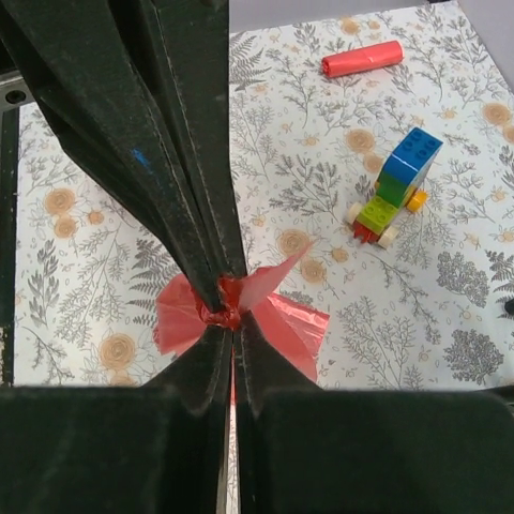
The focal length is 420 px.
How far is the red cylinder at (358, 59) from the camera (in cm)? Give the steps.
Actual size ≈ 12.1 cm
Edges: (322, 68), (401, 50)
Apparent size = √((401 - 322)² + (68 - 50)²) = 81 px
Depth = focal length · actual size / apparent size = 420 · 12.1 / 81 = 62.7 cm
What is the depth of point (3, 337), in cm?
48.2
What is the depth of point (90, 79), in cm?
8.5
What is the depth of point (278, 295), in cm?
47.6
